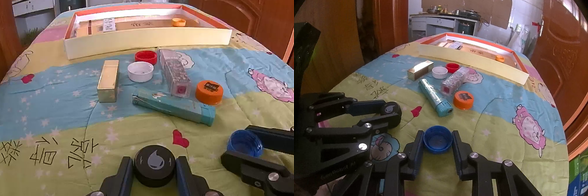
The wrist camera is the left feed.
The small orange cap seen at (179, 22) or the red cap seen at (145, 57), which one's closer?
The red cap.

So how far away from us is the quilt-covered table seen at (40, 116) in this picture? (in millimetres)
About 154 mm.

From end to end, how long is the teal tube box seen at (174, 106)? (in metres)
About 0.080 m.

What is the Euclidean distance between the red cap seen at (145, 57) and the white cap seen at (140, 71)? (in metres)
About 0.044 m.

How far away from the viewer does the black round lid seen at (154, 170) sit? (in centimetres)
About 11.4 cm.

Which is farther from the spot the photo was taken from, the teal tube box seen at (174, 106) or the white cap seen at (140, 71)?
The white cap.

